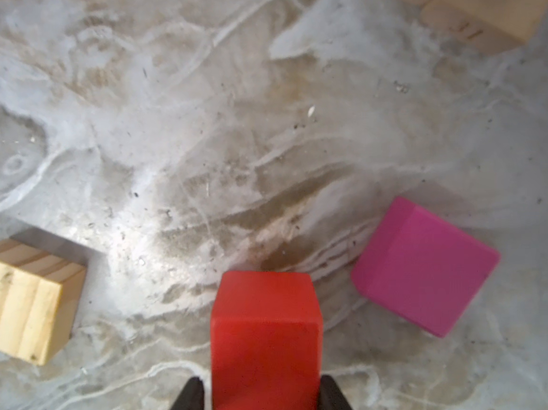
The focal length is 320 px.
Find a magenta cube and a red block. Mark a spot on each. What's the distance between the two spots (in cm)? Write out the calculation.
Magenta cube: pixel (425, 265), depth ≈ 9.2 cm
Red block: pixel (265, 373), depth ≈ 8.4 cm
Offset in the image plane ≈ 5.3 cm
Depth offset = 9.2 - 8.4 = 0.8 cm
Total distance = √(offset in the image plane² + depth offset²) = √(5.3² + 0.8²) = 5.4 cm
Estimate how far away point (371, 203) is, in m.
0.105
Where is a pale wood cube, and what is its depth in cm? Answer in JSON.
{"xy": [22, 305], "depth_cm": 10.1}
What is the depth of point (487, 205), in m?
0.104
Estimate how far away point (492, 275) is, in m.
0.109
